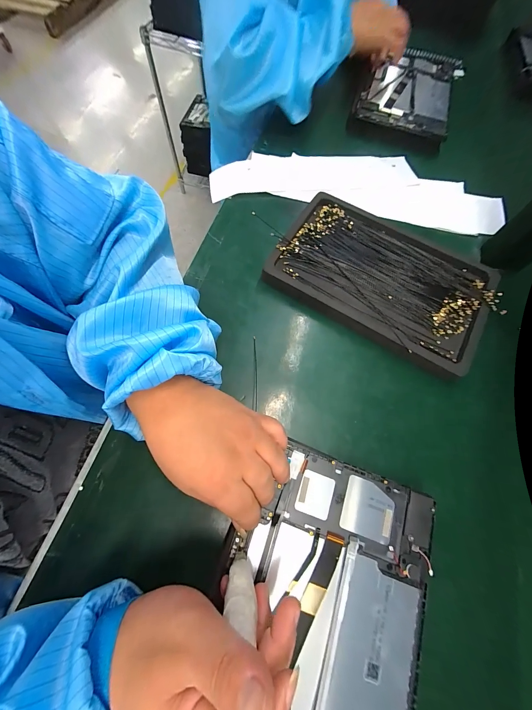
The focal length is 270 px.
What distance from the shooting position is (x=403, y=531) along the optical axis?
0.219 metres

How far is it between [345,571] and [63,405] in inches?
9.63

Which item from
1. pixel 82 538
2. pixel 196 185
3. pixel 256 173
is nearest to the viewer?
pixel 82 538

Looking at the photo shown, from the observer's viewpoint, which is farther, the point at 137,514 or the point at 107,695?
the point at 137,514

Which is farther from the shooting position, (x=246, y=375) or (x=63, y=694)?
(x=246, y=375)

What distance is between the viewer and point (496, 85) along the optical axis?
0.481m

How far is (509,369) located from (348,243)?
0.237m

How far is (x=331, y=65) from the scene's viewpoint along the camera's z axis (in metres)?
0.362

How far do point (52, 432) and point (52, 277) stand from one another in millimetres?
130

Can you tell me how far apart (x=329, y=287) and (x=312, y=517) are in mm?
235

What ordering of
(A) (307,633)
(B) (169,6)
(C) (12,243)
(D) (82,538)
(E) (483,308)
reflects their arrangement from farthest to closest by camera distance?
(B) (169,6) > (E) (483,308) > (D) (82,538) > (A) (307,633) > (C) (12,243)

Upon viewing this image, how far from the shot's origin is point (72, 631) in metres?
0.154

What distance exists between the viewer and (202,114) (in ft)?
3.969

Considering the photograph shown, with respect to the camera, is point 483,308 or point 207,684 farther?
point 483,308

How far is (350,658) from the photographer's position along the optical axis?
0.630ft

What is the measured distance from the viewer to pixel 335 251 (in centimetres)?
33.5

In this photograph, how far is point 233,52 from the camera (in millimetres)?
367

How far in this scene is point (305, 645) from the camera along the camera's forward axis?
18.7cm

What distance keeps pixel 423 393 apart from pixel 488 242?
235 mm

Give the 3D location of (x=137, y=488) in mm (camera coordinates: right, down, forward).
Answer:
(-116, 119, 243)

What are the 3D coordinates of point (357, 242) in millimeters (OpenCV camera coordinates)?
(116, -141, 341)

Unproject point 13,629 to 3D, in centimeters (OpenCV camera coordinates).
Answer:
(-13.3, 14.4, 14.3)

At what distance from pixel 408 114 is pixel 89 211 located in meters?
0.495
